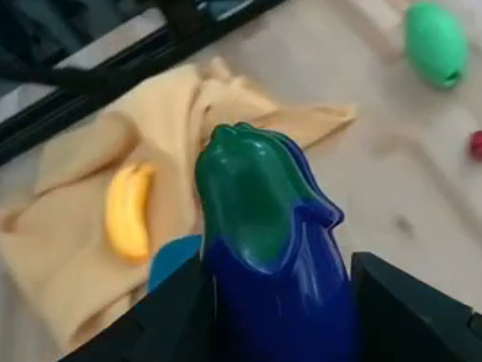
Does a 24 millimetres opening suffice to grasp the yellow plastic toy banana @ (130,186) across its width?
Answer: no
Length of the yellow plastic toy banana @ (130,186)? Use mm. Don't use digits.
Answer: eighty-eight millimetres
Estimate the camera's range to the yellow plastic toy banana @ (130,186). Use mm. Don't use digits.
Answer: four hundred forty-five millimetres
